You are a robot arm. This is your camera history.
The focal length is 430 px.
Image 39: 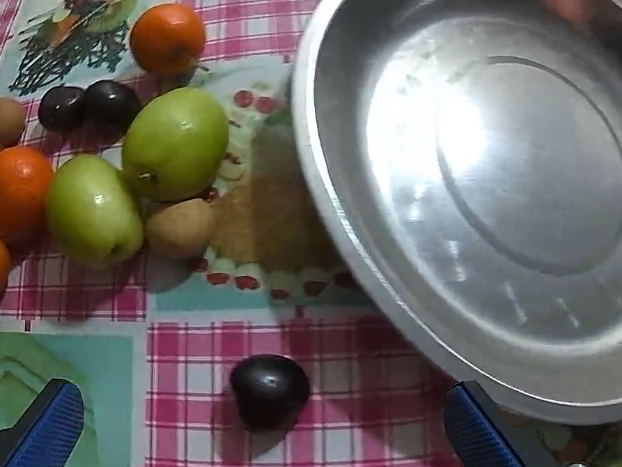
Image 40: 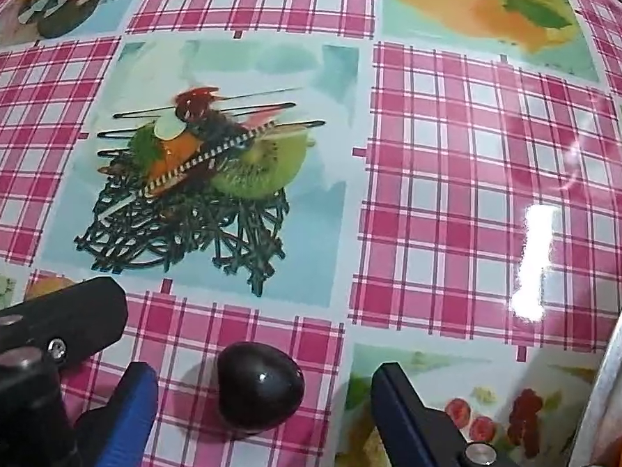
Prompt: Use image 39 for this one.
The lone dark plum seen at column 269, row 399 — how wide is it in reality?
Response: ~0.027 m.

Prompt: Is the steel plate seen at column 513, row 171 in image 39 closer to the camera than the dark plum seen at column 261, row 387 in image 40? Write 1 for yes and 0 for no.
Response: 0

